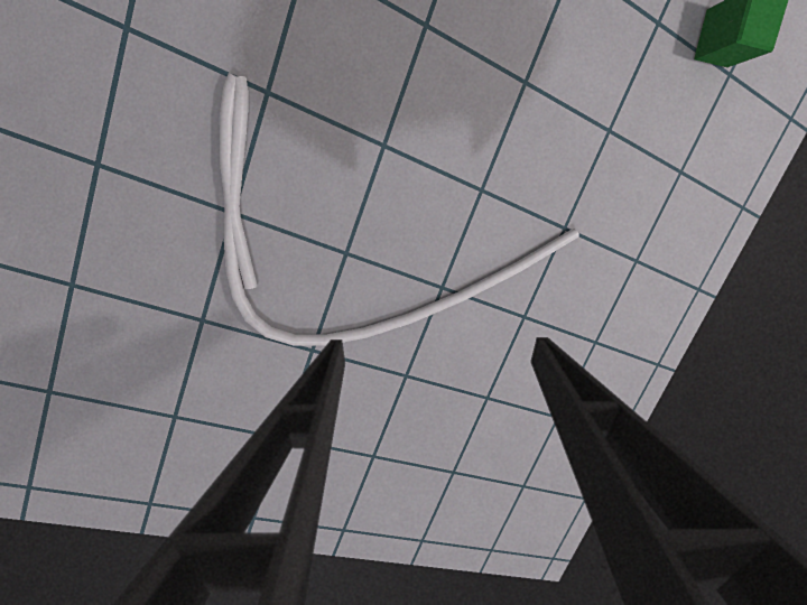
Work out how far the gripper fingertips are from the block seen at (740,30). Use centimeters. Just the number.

23.2

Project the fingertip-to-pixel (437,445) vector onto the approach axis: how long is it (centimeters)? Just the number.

6.6

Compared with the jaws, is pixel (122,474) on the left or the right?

left

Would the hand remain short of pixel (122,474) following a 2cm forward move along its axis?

Yes.

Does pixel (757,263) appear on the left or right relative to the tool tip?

right

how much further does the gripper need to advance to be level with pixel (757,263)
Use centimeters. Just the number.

14.6

